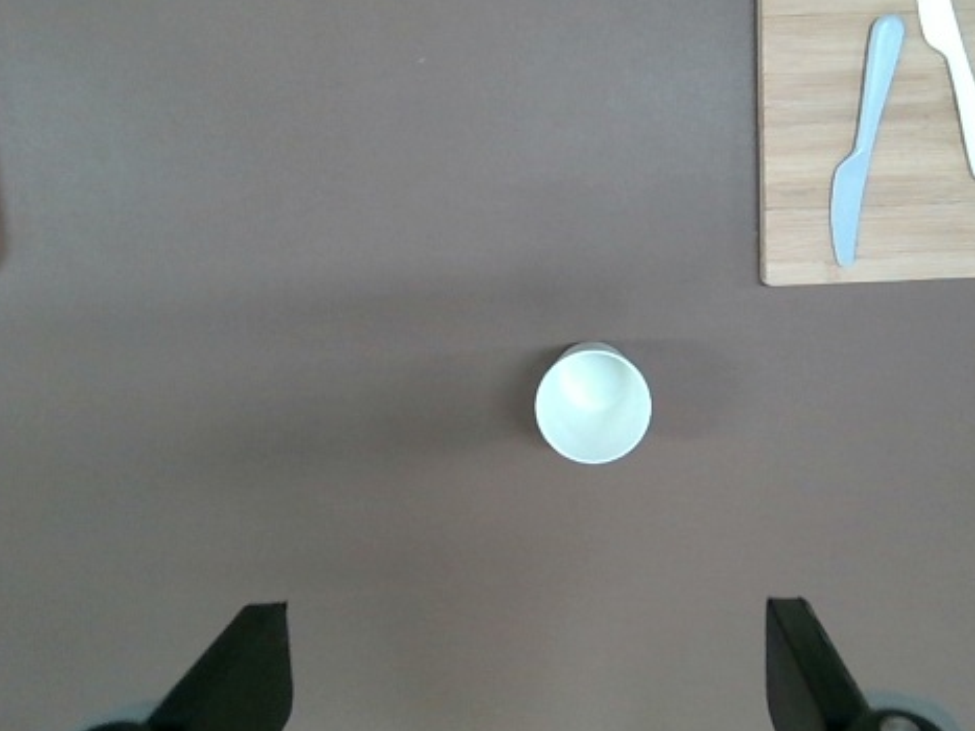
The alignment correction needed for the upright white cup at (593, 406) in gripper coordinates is 24mm right and 54mm down.
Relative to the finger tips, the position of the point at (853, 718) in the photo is lower.
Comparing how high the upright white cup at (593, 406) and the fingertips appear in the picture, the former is higher.
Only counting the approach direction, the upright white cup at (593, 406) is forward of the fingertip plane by 426mm.
